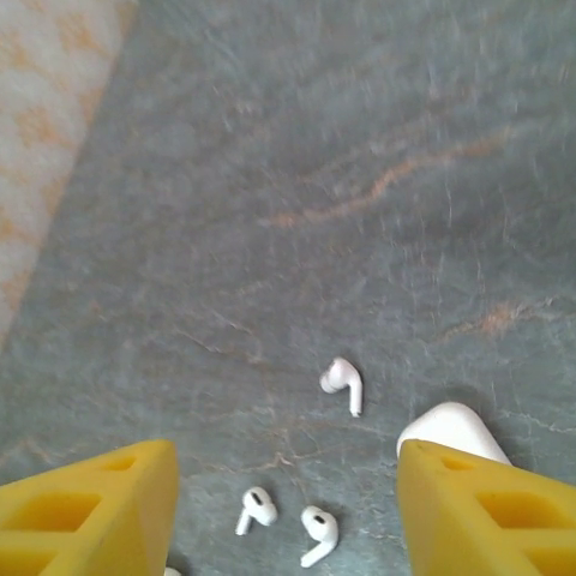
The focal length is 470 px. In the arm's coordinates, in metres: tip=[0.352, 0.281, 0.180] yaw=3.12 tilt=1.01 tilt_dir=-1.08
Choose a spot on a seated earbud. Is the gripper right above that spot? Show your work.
Seated earbud: at (258, 504)
Where the gripper would land: (505, 464)
Gap right in the image ≈ -0.138 m
Gap up in the image ≈ -0.021 m
Image right, in the arm's axes = (cos(yaw), sin(yaw)) = (cos(3.12), sin(3.12)) = (-1.000, 0.022)
Image up, in the arm's axes = (-sin(yaw), cos(yaw)) = (-0.022, -1.000)
Move = gap right · image right + gap up · image up = -0.138 · (-1.000, 0.022) + (-0.021) · (-0.022, -1.000) = (0.138, 0.018) m
Target = tip + move = (0.352, 0.281) + (0.138, 0.018) = (0.490, 0.299) m
Distance to move = √(0.138² + 0.018²) = 0.139 m
Lined up (within 0.02 m)? 0.139 ≥ 0.02, so no
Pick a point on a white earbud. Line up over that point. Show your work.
White earbud: at (341, 375)
Where the gripper would land: (505, 464)
Gap right in the image ≈ -0.078 m
Gap up in the image ≈ 0.048 m
Image right, in the arm's axes = (cos(yaw), sin(yaw)) = (cos(3.12), sin(3.12)) = (-1.000, 0.022)
Image up, in the arm's axes = (-sin(yaw), cos(yaw)) = (-0.022, -1.000)
Move = gap right · image right + gap up · image up = -0.078 · (-1.000, 0.022) + 0.048 · (-0.022, -1.000) = (0.077, -0.050) m
Target = tip + move = (0.352, 0.281) + (0.077, -0.050) = (0.429, 0.231) m
Distance to move = √(0.077² + (-0.050)²) = 0.092 m
Lined up before moving (within 0.02 m)? 0.092 ≥ 0.02, so no
